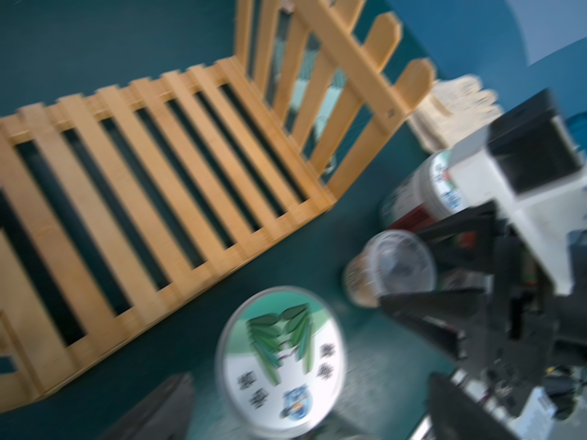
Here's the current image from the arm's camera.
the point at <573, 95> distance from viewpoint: 38.5 centimetres.
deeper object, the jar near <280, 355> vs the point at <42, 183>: The point at <42, 183>.
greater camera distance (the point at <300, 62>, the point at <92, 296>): The point at <300, 62>.
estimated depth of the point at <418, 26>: 49.9 centimetres.
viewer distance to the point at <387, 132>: 18.2 centimetres.
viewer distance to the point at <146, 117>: 27.5 centimetres.
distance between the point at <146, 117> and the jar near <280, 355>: 26.0 centimetres.
